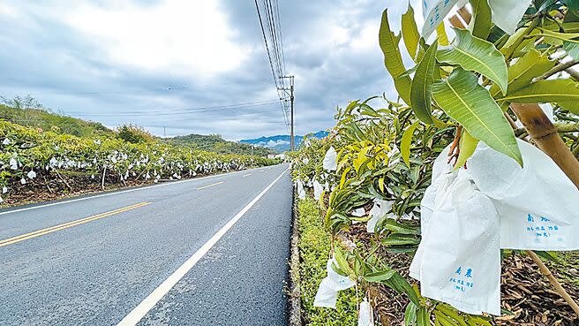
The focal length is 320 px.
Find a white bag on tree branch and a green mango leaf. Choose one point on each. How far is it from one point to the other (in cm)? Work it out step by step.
White bag on tree branch: at (462, 251), depth ≈ 53.0 cm
Green mango leaf: at (476, 111), depth ≈ 51.1 cm
Offset across the image ≈ 23.0 cm
Depth offset = 53.0 - 51.1 = 1.9 cm
Distance = sqrt(offset across the image^2 + depth offset^2) = sqrt(23.0^2 + 1.9^2) = 23.1 cm
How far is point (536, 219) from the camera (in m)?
0.521
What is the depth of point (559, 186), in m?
0.517
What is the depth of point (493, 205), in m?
0.530
